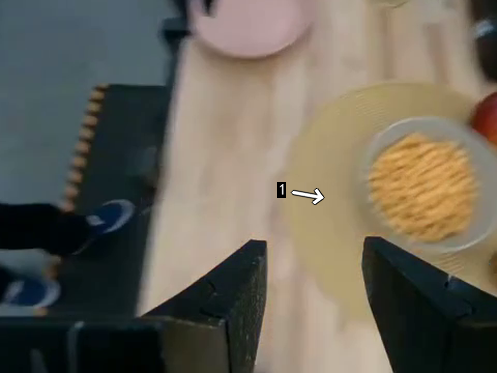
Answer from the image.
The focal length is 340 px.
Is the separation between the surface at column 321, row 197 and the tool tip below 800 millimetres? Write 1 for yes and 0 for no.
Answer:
1
